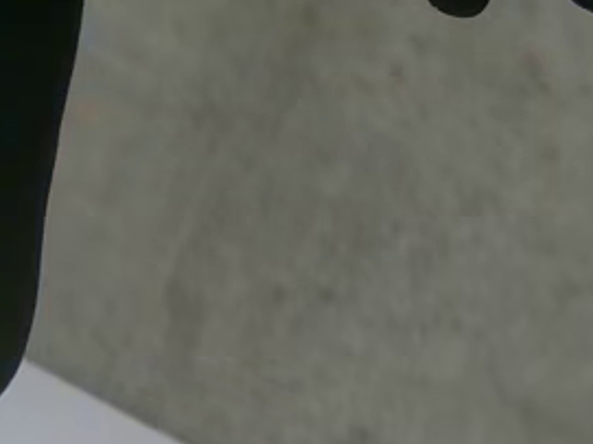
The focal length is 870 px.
From the camera, how far is point (519, 331)?
[1] 0.372 meters [2] 0.663 meters
[2] 0.663 meters

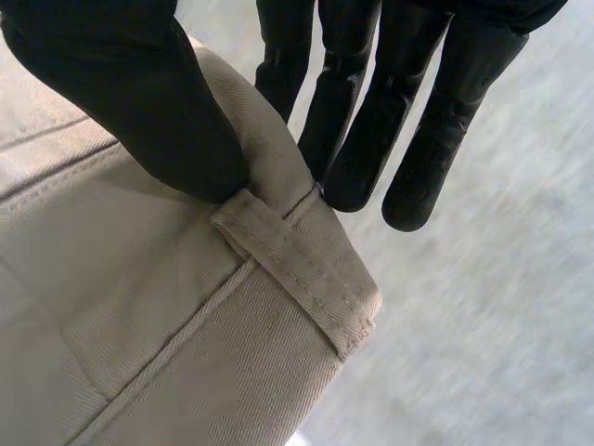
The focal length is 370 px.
From the camera, how far is point (561, 294)?
[1] 0.544 meters [2] 0.327 meters
[1] 0.544 meters

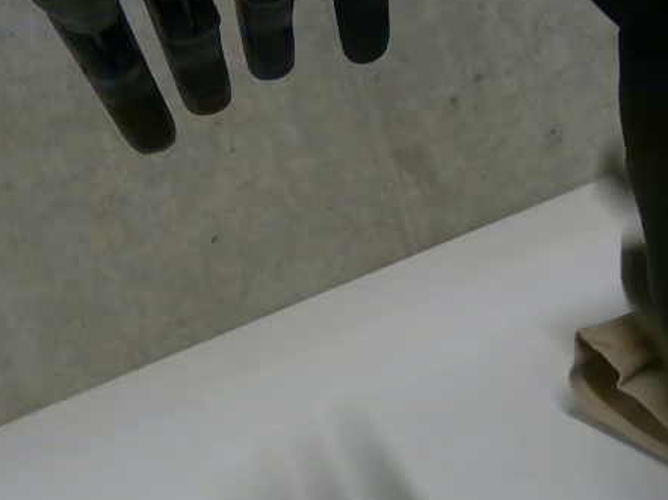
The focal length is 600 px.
From the camera, how far is point (401, 302)?
[1] 0.219 meters [2] 0.859 meters [3] 0.346 meters [4] 0.545 meters
[4] 0.545 meters

